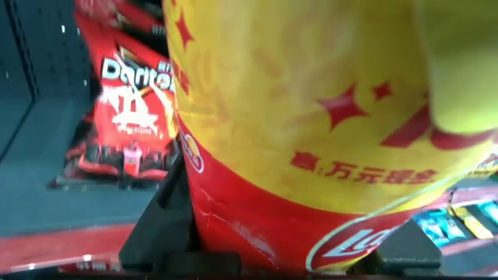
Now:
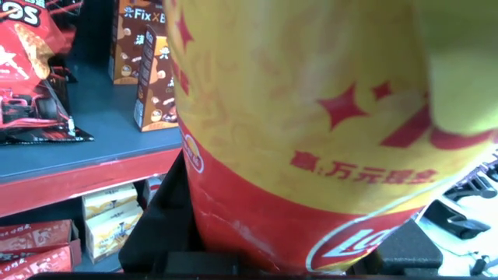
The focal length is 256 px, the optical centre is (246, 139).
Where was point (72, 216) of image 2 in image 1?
hidden
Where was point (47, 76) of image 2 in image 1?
[176, 135]
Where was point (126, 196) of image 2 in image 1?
hidden
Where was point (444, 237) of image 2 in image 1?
out of view
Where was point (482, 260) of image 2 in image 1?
out of view
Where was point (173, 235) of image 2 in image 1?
on the gripper
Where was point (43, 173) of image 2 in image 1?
hidden
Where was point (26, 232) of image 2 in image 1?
hidden
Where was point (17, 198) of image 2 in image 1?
hidden
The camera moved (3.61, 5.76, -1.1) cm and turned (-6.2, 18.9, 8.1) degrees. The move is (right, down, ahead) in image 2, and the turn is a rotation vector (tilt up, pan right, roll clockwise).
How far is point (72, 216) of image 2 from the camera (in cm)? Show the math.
Same point in image 1: hidden, so can't triangulate
Depth by eye ≈ 57.4 cm
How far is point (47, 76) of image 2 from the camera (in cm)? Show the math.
Same point in image 1: (176, 135)
Lens distortion: small
With the camera's turn undone = (176, 135) rotated by (6.2, -18.9, -8.1) degrees = (70, 122)
Disparity in y = 122 - 76 = 46 px
Pixels from centre = 122 - 139 = -17 px
Depth = (focal length * move down - pixels from centre * move ahead) / disparity = (256 * 5.76 - (-17) * (-1.1)) / 46 = (1474.56 - 18.7) / 46 = 1455.86 / 46 = 31.6 cm
